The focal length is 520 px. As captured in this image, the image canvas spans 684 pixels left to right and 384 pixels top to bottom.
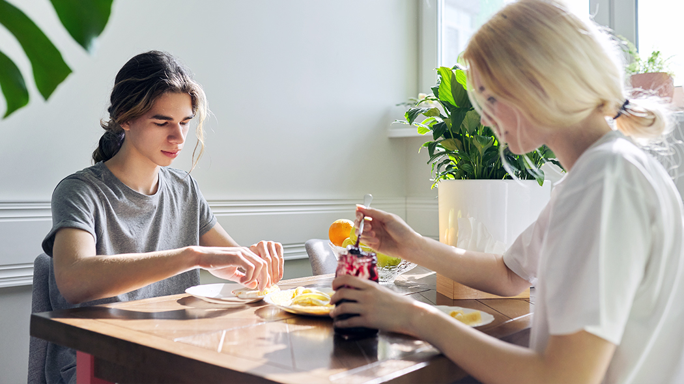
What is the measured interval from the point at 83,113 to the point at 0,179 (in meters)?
0.35

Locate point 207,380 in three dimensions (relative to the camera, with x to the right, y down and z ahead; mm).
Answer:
(-179, 251, 696)

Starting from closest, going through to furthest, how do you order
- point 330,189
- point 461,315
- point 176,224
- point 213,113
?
point 461,315
point 176,224
point 213,113
point 330,189

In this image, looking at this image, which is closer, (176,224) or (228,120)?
(176,224)

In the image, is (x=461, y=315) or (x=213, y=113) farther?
(x=213, y=113)

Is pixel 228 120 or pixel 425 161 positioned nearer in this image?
pixel 228 120

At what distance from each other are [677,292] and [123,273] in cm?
103

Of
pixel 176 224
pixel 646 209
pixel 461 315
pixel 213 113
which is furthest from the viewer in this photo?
pixel 213 113

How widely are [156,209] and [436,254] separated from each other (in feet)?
2.90

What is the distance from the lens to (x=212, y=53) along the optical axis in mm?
2230

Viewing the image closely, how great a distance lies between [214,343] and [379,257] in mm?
585

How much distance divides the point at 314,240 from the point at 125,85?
31.9 inches

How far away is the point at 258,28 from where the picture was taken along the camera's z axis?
242 cm

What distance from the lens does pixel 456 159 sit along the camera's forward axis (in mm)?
1370

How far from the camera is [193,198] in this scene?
1744 mm

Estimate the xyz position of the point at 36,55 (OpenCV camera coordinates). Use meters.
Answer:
(-0.29, -0.13, 0.49)

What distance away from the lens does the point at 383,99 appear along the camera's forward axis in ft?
10.0

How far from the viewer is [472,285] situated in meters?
1.15

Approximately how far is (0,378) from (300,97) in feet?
5.51

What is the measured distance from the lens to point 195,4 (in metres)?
2.17

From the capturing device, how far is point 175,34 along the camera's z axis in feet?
6.89

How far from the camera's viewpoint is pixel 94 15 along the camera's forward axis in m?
0.48

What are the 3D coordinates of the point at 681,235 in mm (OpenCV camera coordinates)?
(479, 62, 736)
